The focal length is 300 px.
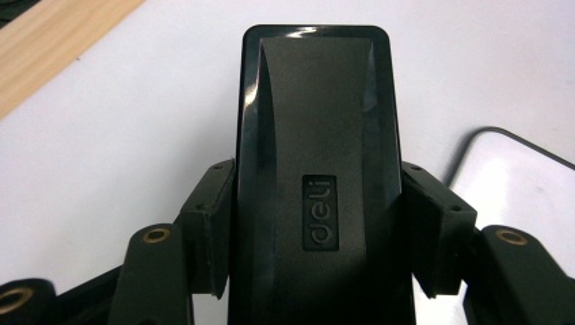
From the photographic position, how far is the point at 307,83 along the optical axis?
87 mm

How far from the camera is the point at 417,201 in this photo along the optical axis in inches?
2.91

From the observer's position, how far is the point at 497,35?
222mm

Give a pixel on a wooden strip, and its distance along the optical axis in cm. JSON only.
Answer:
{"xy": [48, 46], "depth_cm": 22.5}

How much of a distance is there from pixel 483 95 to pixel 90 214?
26.4 cm

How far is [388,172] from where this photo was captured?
0.08m

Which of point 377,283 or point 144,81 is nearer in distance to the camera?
point 377,283

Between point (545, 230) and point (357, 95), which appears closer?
point (357, 95)

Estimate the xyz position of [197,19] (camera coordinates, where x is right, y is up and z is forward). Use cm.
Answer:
(-6.9, 11.0, 22.4)

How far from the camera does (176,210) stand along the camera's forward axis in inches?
6.74

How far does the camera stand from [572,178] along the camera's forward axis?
17.7cm

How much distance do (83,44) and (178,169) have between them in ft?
0.44

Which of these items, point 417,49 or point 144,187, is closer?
point 144,187

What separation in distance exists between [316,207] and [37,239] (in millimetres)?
175

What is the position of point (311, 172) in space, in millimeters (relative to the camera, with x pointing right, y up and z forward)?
(6, -3, 81)

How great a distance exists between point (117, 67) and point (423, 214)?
0.22m

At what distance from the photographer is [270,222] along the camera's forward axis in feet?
0.25

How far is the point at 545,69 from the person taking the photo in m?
0.21
